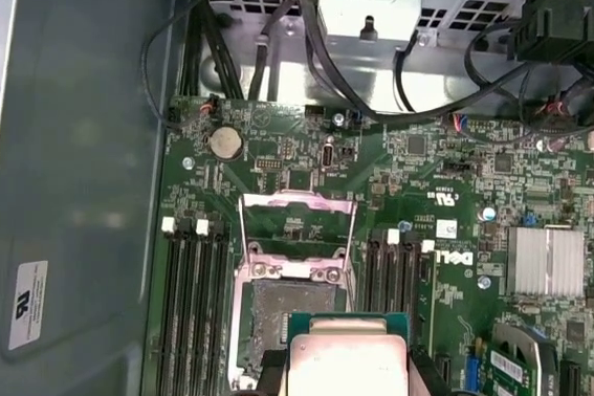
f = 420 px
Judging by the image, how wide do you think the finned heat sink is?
roughly 4.6 centimetres
